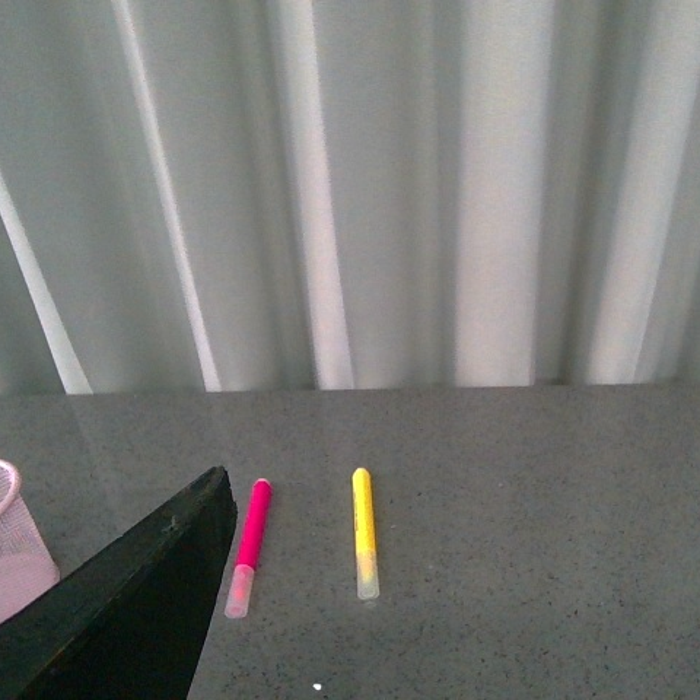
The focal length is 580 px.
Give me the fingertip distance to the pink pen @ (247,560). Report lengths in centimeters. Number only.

38.6

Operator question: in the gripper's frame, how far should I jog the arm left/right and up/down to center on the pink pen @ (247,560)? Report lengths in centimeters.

left: 13.5, down: 28.3

